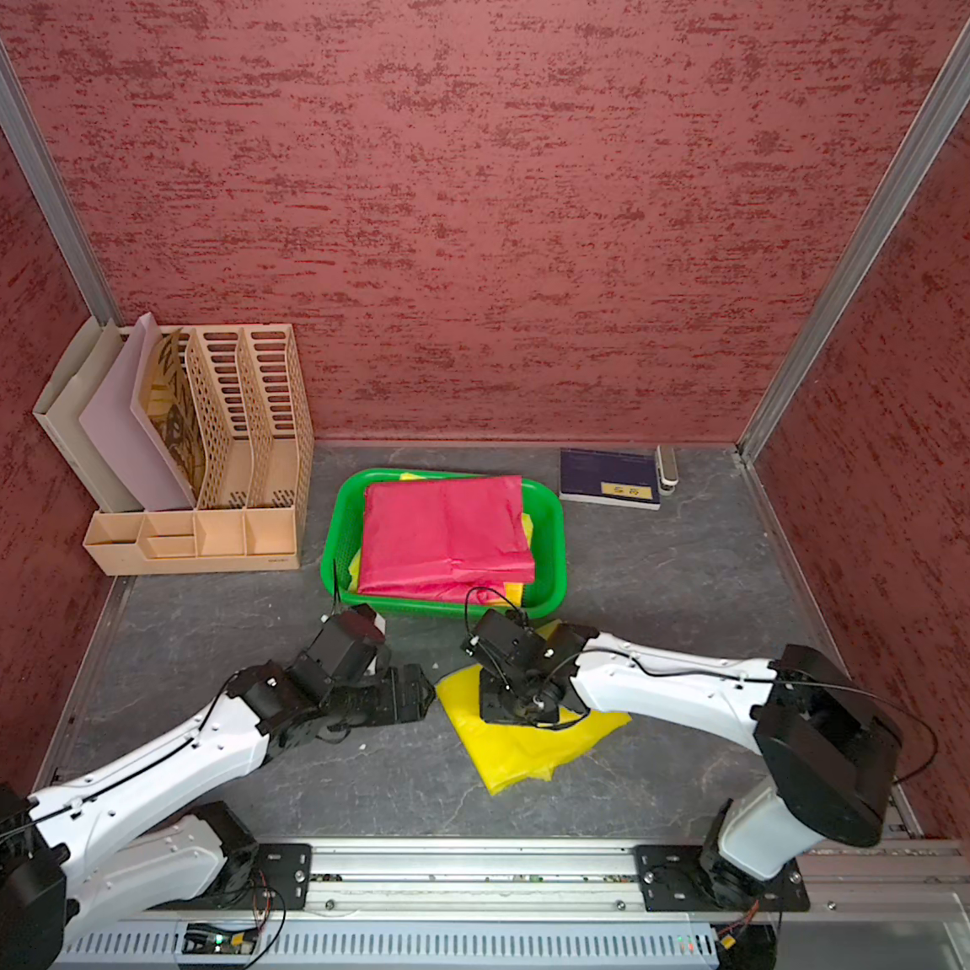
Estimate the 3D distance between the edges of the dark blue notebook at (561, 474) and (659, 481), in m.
0.184
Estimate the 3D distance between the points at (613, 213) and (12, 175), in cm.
83.6
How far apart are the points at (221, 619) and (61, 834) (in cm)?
56.2
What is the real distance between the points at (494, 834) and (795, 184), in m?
0.993
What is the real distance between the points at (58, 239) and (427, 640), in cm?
82.0
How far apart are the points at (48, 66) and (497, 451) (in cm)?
88.7
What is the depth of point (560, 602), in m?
0.904
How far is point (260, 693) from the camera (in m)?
0.581
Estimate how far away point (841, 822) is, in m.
0.457
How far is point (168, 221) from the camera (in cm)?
91.7
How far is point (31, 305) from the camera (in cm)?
85.4
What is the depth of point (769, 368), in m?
1.129
